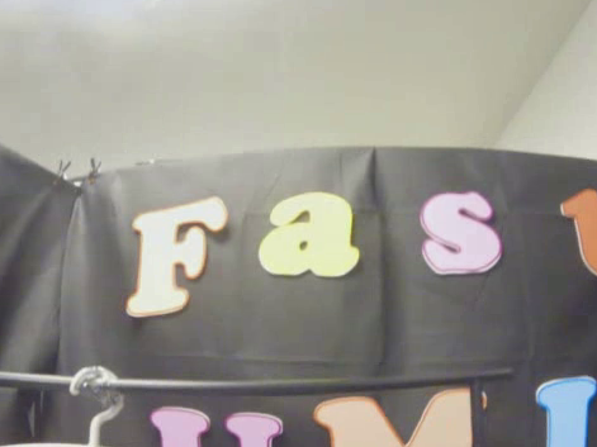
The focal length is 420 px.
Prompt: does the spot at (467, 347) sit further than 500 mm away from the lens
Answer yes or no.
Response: Yes

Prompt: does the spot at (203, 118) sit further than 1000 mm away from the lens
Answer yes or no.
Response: Yes

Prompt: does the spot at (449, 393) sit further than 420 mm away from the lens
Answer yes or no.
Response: Yes

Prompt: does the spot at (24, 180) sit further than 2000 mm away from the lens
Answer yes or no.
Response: No

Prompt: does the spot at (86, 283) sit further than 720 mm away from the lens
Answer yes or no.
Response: Yes

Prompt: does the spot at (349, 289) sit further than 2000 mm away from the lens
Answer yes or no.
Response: No

